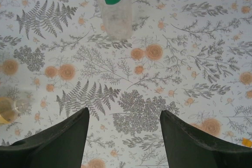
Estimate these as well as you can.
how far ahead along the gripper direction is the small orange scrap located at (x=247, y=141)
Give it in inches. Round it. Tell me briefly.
Roughly 3 inches ahead of the tips.
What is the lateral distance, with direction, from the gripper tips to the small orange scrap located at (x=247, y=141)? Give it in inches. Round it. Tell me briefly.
11 inches to the right, more or less.
